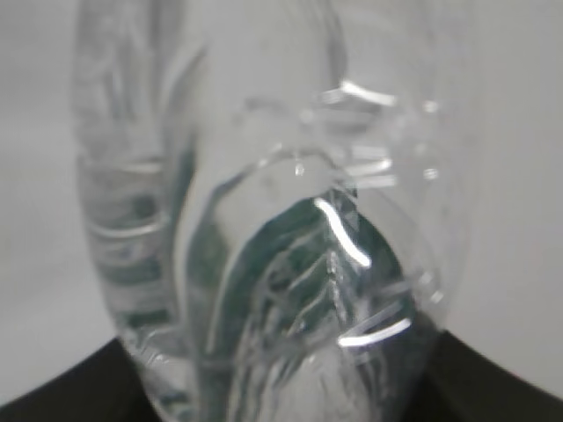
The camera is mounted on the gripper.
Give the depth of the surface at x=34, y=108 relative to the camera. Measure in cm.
21.1 cm
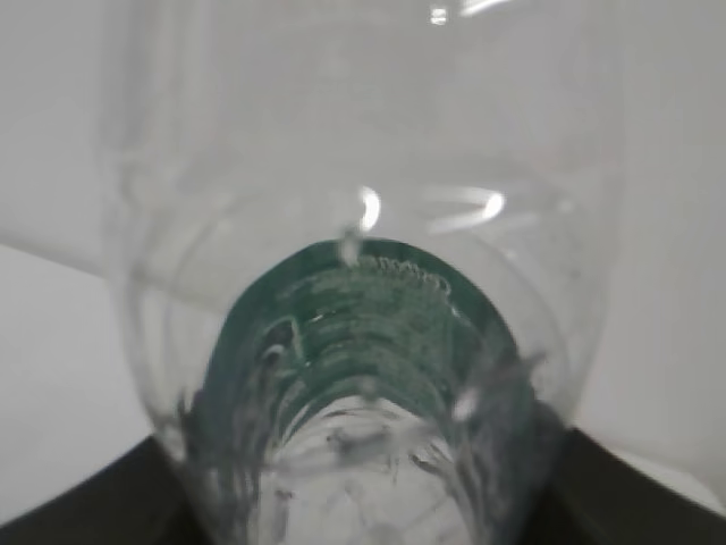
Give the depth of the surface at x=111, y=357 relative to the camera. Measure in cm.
45.0 cm
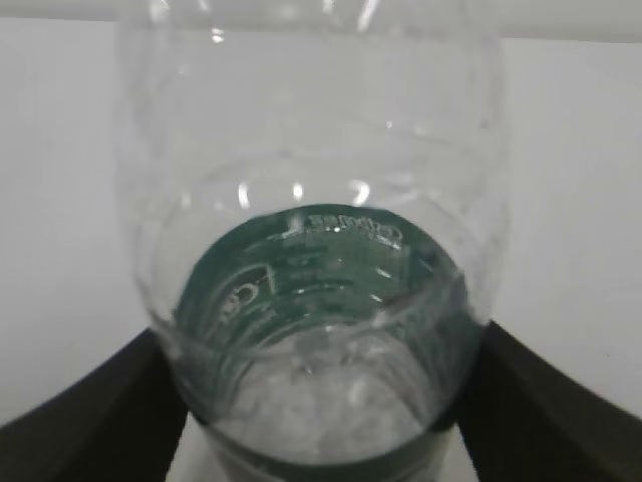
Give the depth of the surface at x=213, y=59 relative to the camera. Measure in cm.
37.0 cm
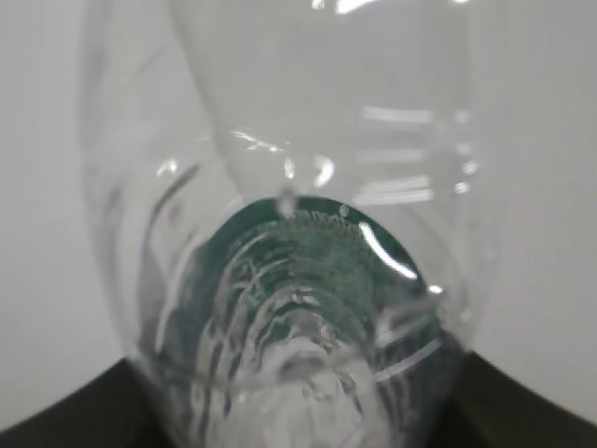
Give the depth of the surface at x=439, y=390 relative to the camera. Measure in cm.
8.1 cm
